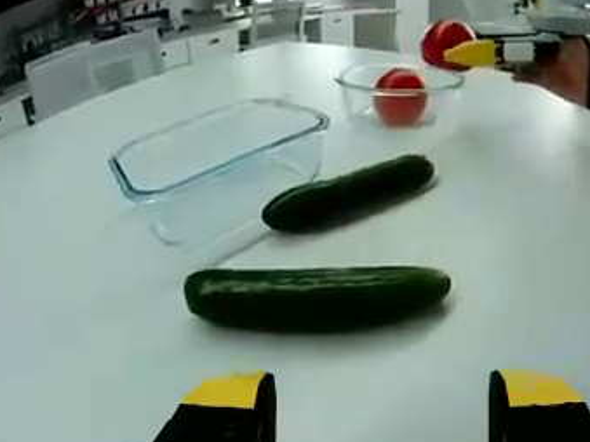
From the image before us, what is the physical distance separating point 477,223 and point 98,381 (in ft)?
0.981

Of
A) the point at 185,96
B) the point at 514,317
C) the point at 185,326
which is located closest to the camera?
the point at 514,317

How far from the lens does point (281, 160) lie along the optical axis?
1.023 feet

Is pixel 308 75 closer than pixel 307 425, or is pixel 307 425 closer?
pixel 307 425

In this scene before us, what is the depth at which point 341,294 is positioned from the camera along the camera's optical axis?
0.197 metres

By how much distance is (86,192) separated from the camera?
411 mm

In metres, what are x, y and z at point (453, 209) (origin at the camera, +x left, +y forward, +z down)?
(-0.132, 0.288, -0.009)

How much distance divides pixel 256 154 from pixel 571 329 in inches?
9.99

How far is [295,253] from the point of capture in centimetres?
27.2

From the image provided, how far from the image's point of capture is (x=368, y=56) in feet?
2.907

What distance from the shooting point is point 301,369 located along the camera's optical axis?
189 millimetres

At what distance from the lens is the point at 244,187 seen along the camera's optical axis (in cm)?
30.4

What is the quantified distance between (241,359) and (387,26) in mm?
3967

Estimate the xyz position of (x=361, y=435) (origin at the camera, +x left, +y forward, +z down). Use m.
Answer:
(-0.026, 0.152, 0.103)

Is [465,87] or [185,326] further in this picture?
[465,87]

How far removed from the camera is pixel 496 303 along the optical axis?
20.0cm

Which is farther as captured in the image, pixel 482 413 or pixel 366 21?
pixel 366 21

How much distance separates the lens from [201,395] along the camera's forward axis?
0.098 m

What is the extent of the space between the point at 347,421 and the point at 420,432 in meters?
0.035

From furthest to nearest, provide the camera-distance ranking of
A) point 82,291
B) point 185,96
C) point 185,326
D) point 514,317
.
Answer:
point 185,96, point 82,291, point 185,326, point 514,317

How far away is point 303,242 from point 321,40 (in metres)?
2.891

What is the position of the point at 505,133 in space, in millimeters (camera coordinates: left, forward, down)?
(-267, 406, -112)
